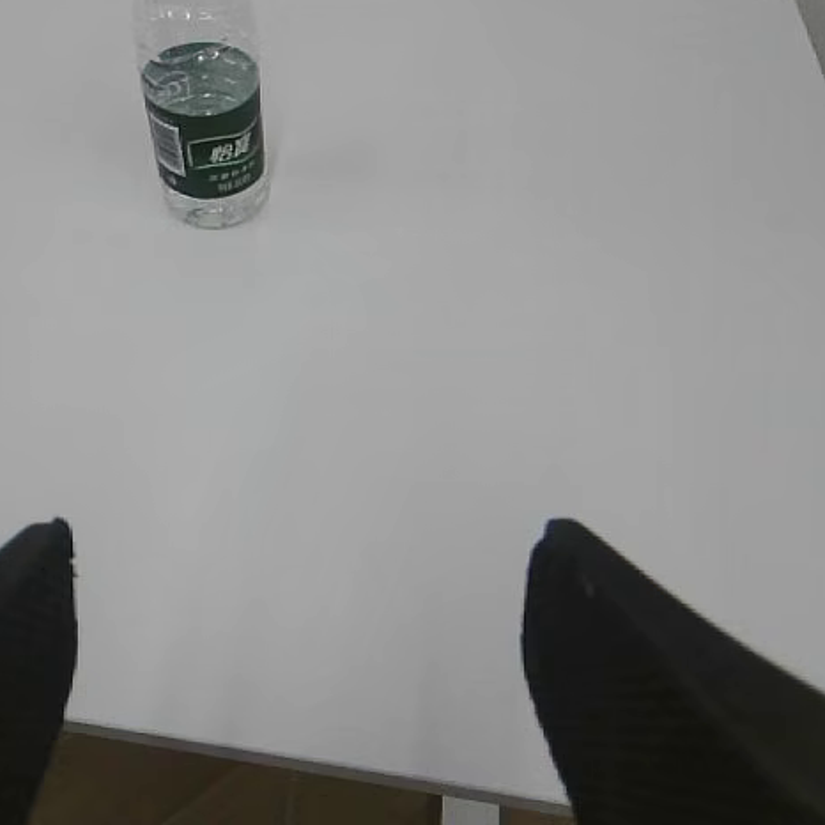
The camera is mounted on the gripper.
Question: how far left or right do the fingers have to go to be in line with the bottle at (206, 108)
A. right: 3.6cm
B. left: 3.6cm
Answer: B

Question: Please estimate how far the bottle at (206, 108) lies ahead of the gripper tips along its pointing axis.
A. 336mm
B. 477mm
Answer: A

